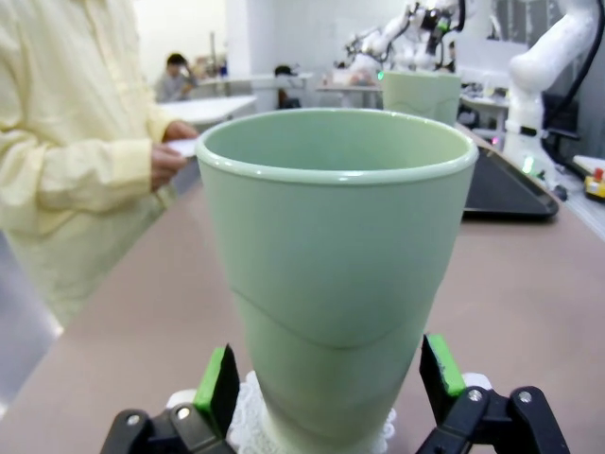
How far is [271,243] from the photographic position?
0.271 feet

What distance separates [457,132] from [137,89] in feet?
2.127

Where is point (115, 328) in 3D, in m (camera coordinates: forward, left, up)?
(0.243, 0.149, -0.078)

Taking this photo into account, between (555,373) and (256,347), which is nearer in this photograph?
(256,347)

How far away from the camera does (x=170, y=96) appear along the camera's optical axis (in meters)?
3.343

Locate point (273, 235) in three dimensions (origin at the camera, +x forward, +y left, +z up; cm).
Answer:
(8.1, 0.7, -0.1)

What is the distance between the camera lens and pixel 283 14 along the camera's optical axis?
4.153m

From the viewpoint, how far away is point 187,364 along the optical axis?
216 mm

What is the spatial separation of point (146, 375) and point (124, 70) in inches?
21.83

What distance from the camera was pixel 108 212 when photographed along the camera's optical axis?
0.490 m

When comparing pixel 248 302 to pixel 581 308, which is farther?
pixel 581 308

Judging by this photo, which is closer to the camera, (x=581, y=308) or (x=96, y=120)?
(x=581, y=308)

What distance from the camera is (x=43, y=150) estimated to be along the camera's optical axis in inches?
15.19

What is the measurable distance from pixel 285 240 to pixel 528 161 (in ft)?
3.317

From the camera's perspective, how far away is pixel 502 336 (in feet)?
0.743

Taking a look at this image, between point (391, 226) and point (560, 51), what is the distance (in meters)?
1.003

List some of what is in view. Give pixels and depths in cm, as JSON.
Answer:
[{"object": "coaster", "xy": [248, 420], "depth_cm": 17.7}]

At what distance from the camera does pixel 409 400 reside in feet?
0.615
